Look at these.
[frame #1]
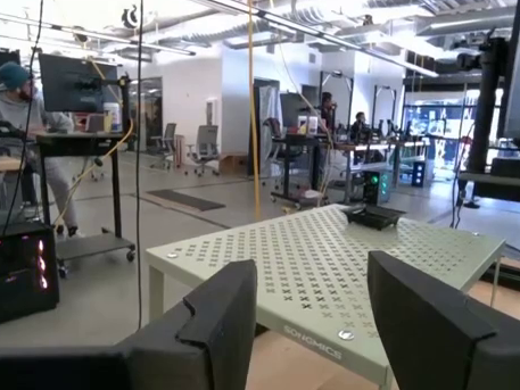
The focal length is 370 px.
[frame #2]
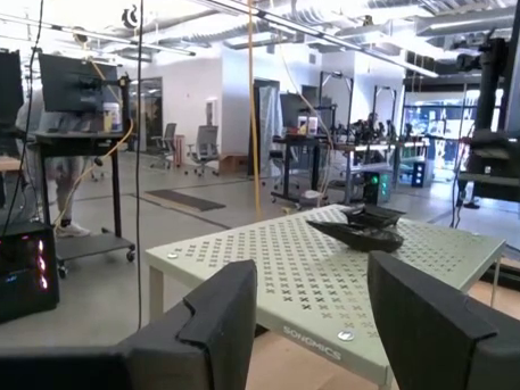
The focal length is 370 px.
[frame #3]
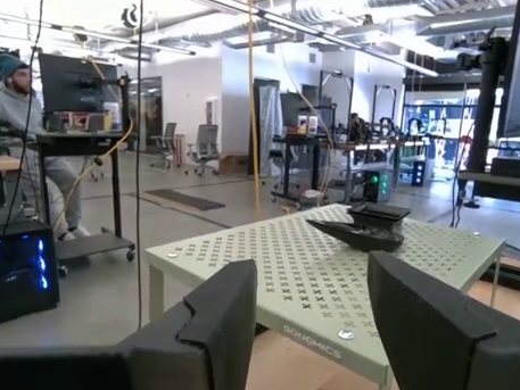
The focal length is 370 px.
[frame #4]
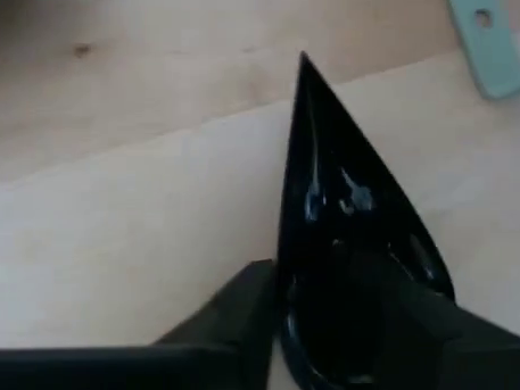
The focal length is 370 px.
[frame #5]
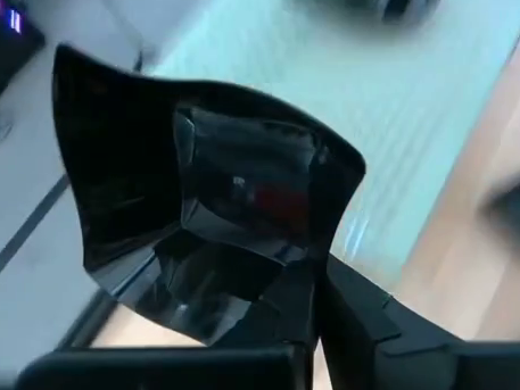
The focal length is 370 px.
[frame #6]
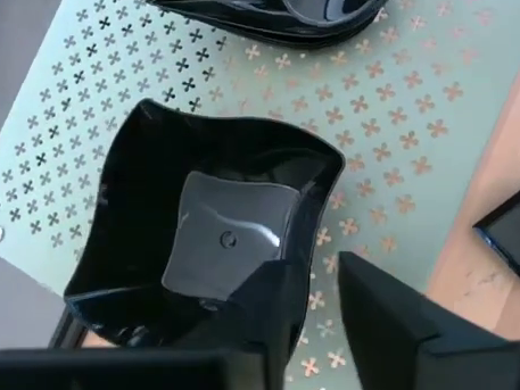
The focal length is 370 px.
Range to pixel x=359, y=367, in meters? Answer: 0.08 metres.
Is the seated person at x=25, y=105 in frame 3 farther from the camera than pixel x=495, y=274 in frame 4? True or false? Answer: True.
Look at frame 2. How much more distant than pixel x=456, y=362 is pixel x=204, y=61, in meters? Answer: 5.37 metres.
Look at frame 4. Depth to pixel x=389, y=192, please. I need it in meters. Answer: 0.10 metres.
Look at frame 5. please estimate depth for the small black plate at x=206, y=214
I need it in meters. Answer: 0.13 metres.
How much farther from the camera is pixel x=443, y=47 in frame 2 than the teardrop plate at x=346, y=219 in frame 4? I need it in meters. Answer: 4.53 metres.
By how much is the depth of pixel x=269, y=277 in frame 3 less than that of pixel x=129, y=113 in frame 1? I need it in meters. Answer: 2.14 metres.
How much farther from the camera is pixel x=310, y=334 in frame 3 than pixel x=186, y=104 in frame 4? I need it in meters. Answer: 0.11 metres.
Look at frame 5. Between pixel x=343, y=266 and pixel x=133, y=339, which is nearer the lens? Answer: Pixel x=343, y=266.
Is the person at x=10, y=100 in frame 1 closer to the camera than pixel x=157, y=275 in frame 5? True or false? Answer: False.
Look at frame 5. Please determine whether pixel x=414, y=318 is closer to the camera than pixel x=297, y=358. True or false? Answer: False.
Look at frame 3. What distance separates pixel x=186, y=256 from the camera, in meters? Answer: 0.31 metres.
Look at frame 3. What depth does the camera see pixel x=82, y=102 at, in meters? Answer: 2.35 metres.
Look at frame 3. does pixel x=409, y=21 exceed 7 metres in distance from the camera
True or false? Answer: False.
